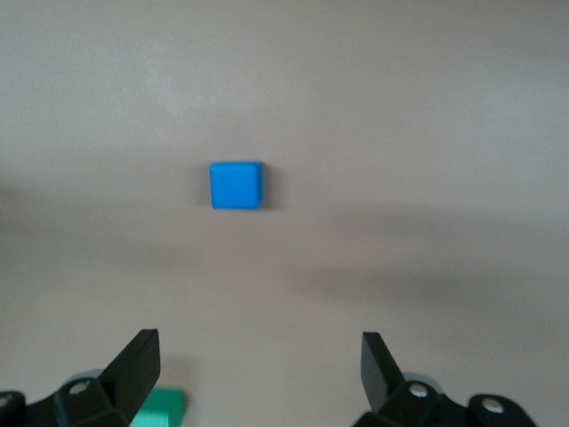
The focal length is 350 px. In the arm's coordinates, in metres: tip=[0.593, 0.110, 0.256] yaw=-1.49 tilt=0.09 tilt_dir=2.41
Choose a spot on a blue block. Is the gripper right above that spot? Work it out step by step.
Blue block: at (236, 180)
Going straight down, the gripper lands at: (289, 226)
Error right in the image: about -0.054 m
Error up in the image: about 0.061 m
Image right, in the arm's axes = (cos(yaw), sin(yaw)) = (cos(-1.49), sin(-1.49)) = (0.081, -0.997)
Image up, in the arm's axes = (-sin(yaw), cos(yaw)) = (0.997, 0.081)
Move = error right * image right + error up * image up = -0.054 * (0.081, -0.997) + 0.061 * (0.997, 0.081) = (0.056, 0.059) m
Target = tip + move = (0.593, 0.110) + (0.056, 0.059) = (0.649, 0.169) m
Length of the move = sqrt(0.056^2 + 0.059^2) = 0.081 m
Lined up (within 0.02 m)? 0.081 >= 0.02, so no
